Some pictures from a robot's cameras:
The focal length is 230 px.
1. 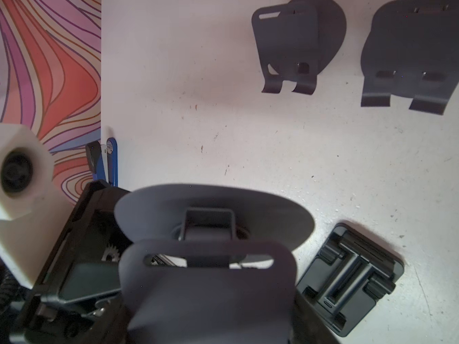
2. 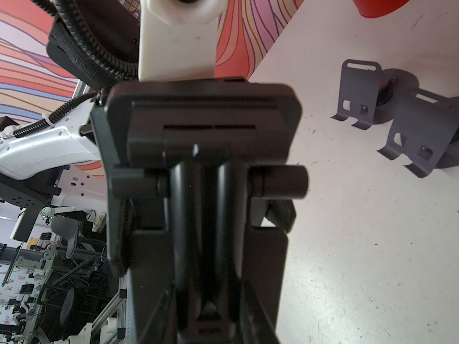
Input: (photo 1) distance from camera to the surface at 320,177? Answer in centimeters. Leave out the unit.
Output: 28.7
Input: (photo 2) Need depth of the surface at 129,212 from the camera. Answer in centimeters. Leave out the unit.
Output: 9.6
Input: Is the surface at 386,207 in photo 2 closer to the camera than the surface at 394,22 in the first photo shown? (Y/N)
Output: N
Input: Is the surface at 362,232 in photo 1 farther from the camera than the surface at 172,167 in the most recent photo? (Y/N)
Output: Y
